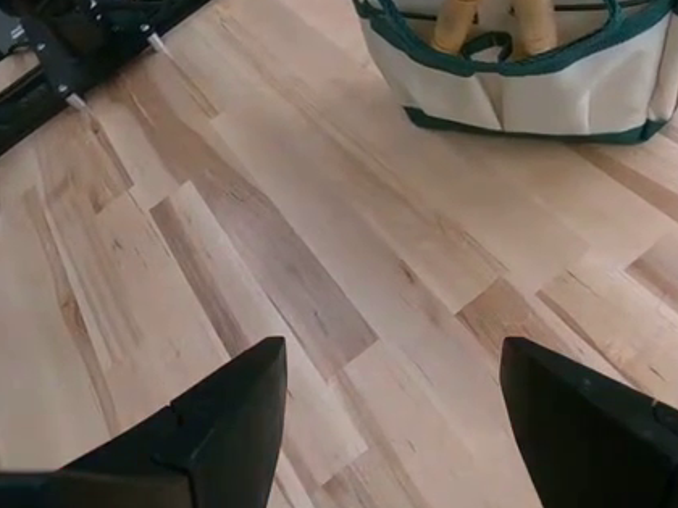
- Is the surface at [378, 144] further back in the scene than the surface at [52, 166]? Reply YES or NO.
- NO
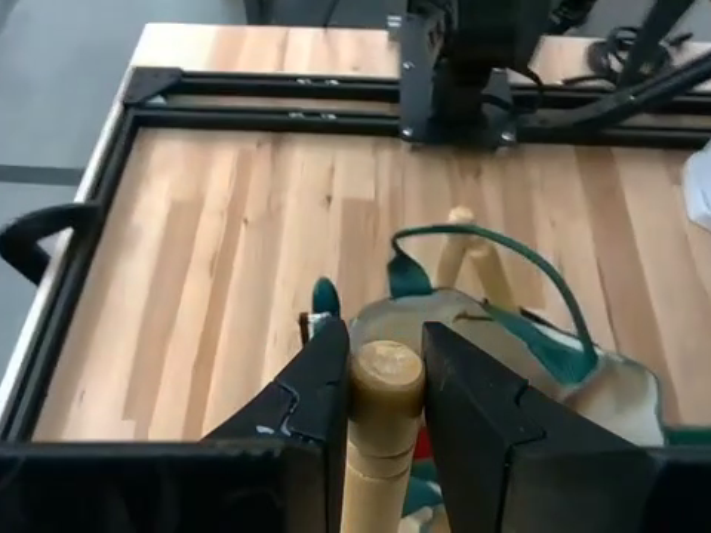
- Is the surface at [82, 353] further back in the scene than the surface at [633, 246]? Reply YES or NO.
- NO
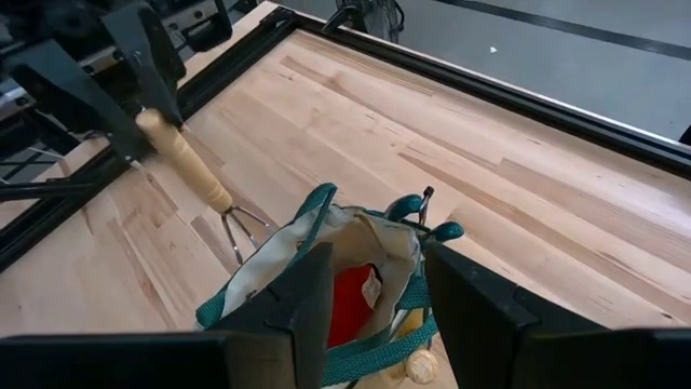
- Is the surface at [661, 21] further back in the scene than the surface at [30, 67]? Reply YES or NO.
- YES
